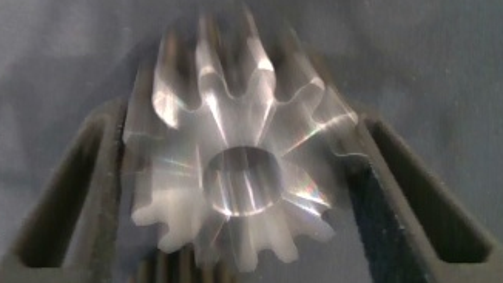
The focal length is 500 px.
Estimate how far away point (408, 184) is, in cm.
9.3
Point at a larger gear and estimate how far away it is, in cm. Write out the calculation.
Pixel: (233, 160)
Endpoints: (211, 260), (258, 37)
Size in pixels = √((258 − 211)² + (260 − 37)²) = 228 px
True size ≈ 5.1 cm
Depth = focal length × true size / size in pixels = 500 × 5.1 / 228 = 11.2 cm
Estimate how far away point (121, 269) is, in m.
0.183
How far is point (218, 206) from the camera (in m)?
0.106
